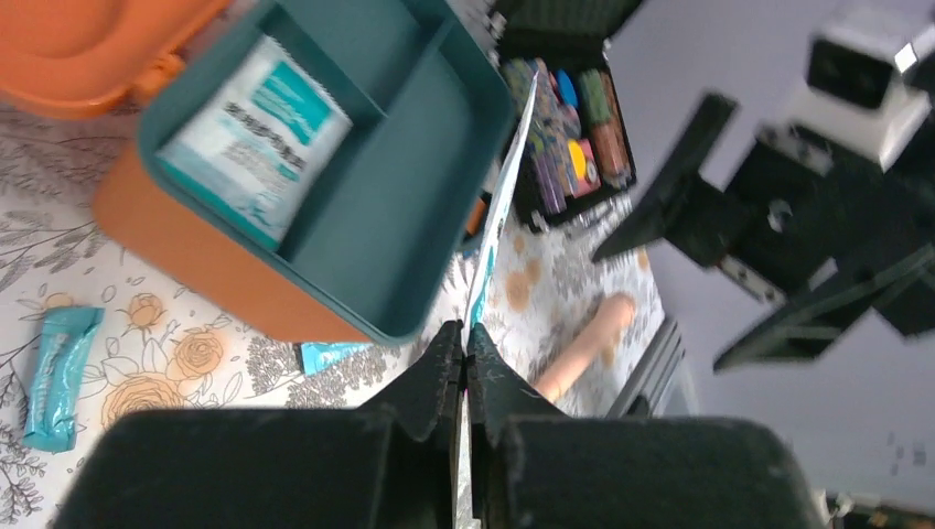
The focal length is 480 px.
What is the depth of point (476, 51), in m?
0.33
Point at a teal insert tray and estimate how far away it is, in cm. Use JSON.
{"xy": [390, 54], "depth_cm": 29.8}
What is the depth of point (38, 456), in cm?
23.3
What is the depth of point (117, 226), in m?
0.24
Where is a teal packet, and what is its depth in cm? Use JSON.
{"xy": [73, 322], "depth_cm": 24.5}
